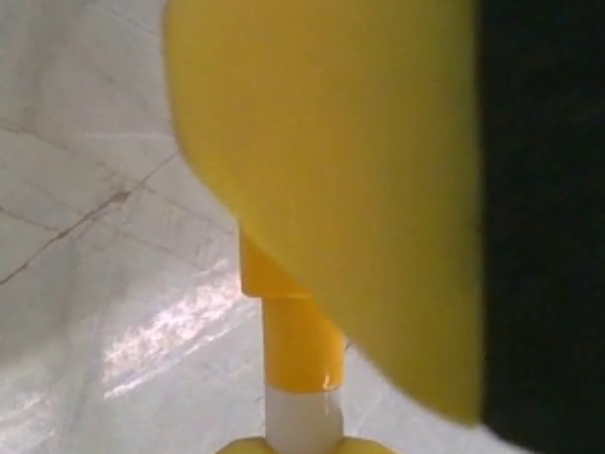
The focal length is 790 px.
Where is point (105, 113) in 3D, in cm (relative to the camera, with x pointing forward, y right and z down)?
(10.7, -2.7, -1.5)

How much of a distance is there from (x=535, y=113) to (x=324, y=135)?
0.052 feet

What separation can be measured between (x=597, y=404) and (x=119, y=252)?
82 millimetres

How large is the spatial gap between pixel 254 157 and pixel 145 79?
5.4cm

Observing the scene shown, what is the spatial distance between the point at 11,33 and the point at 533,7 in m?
0.08

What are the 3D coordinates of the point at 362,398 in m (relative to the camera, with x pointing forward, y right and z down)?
(0.148, 0.011, 0.032)

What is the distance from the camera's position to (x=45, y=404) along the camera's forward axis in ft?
0.37

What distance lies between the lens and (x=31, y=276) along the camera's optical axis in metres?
0.11

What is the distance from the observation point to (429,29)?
0.04 meters

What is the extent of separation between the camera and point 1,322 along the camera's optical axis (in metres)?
0.11

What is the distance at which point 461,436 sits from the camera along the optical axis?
6.61 inches

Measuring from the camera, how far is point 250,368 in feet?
0.43

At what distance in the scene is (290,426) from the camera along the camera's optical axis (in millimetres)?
86

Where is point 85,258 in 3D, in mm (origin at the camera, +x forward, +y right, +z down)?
(110, -30, 4)

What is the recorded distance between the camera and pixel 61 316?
110mm

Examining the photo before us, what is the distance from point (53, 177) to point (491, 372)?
7.5cm

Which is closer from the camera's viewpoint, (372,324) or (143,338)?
(372,324)

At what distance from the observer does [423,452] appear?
0.16 metres

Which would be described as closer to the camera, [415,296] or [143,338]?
[415,296]

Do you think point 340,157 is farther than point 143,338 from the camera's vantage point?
No
